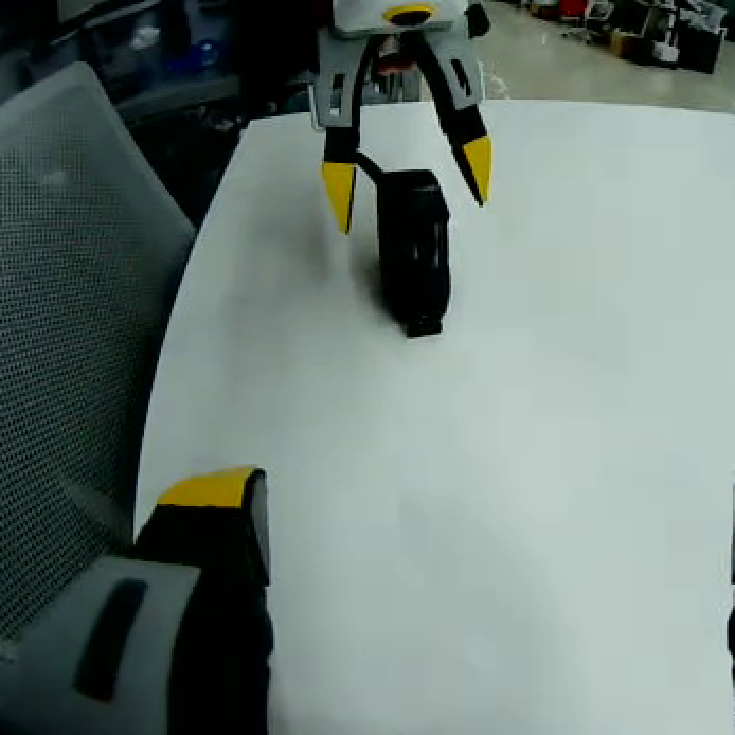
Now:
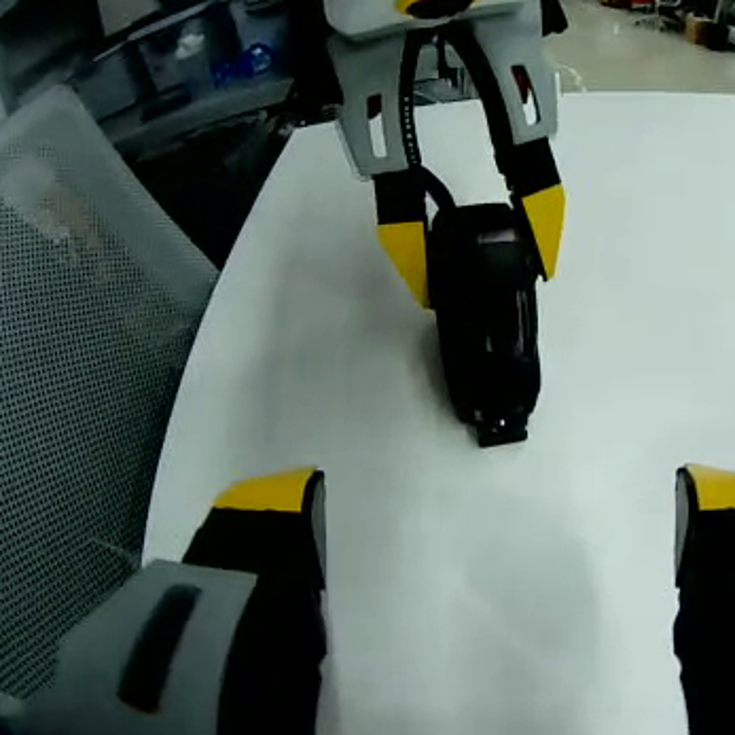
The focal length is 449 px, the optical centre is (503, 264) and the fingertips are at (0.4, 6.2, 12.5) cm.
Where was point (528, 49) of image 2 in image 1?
[462, 49]
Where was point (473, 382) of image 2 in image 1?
[402, 285]
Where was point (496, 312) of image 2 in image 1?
[421, 235]
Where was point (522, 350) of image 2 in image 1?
[438, 266]
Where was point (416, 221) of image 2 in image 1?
[353, 164]
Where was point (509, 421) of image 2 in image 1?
[429, 317]
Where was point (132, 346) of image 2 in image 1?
[124, 299]
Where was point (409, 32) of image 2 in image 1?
[373, 36]
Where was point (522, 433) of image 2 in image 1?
[438, 326]
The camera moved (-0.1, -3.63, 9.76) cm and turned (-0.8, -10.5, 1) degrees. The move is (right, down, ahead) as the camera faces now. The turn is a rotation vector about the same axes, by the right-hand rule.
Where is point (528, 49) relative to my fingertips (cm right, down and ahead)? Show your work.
In image 1: (462, 49)
Lens distortion: too large to triangulate
Depth ≈ 17.2 cm
Right of the camera ≈ 1.0 cm
Down from the camera ≈ -9.0 cm
From the fingertips = (right, down, depth) - fingertips = (1.0, -9.0, 17.2) - (0.4, 6.2, 12.5) = (0.6, -15.2, 4.7) cm
Between the fingers? no
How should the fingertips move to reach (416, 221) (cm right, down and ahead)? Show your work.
In image 1: (353, 164)
Lens distortion: too large to triangulate
Depth ≈ 19.3 cm
Right of the camera = (x - centre x) × depth / focal length = (416 - 503) × 19.3 / 449 = -3.7 cm
Down from the camera = (y - centre y) × depth / focal length = (221 - 264) × 19.3 / 449 = -1.8 cm
From the fingertips = (right, down, depth) - fingertips = (-3.7, -1.8, 19.3) - (0.4, 6.2, 12.5) = (-4.1, -8.0, 6.8) cm
Between the fingers? no
